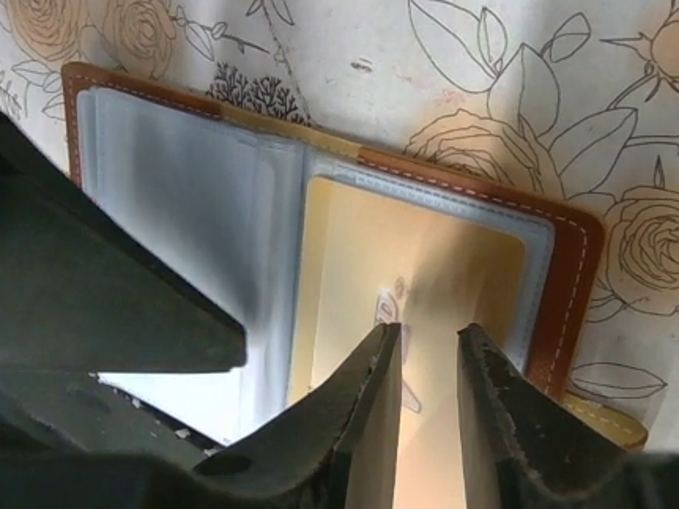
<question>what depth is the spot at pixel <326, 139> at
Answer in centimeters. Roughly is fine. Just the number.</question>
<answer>16</answer>
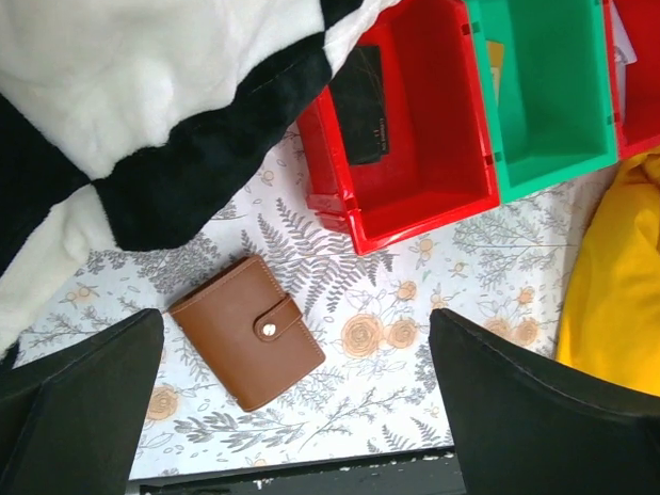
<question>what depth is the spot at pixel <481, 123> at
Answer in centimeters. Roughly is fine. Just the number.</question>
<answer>32</answer>
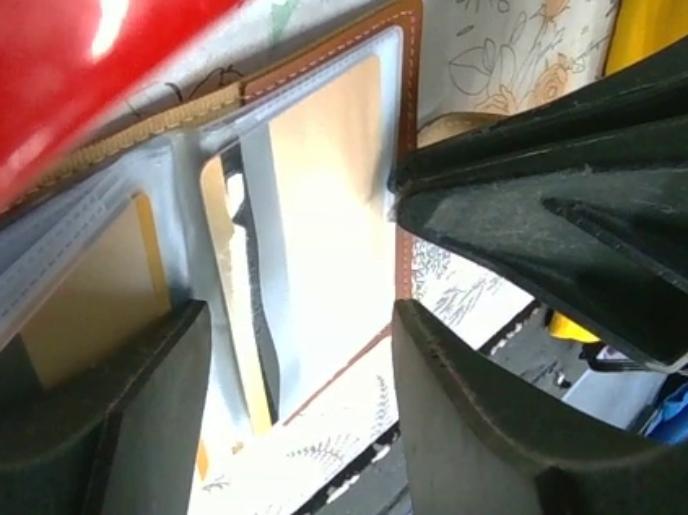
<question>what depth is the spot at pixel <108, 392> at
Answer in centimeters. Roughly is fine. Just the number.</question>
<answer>9</answer>
